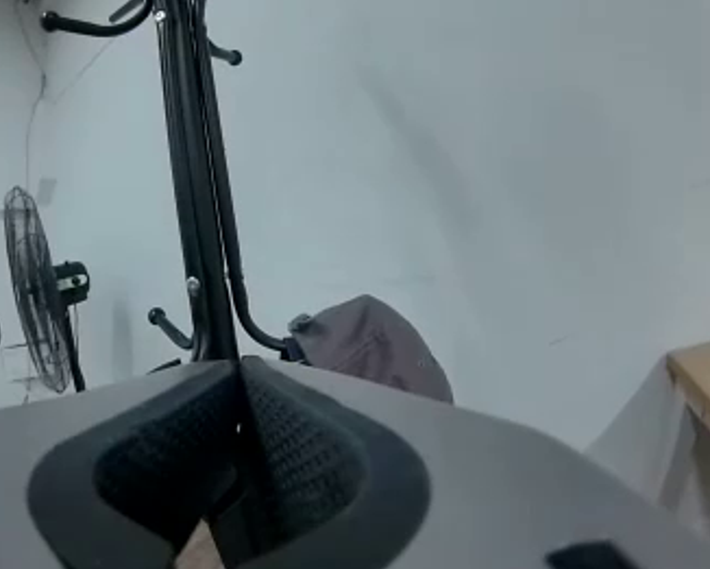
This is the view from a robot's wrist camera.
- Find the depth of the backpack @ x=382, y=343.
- The backpack @ x=382, y=343 sits about 289 millimetres away.
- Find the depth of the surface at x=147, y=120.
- The surface at x=147, y=120 sits about 959 millimetres away.
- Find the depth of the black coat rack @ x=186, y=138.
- The black coat rack @ x=186, y=138 sits about 235 millimetres away.
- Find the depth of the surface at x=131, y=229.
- The surface at x=131, y=229 sits about 1112 millimetres away.
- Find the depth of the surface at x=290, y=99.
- The surface at x=290, y=99 sits about 771 millimetres away.
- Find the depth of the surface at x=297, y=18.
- The surface at x=297, y=18 sits about 704 millimetres away.
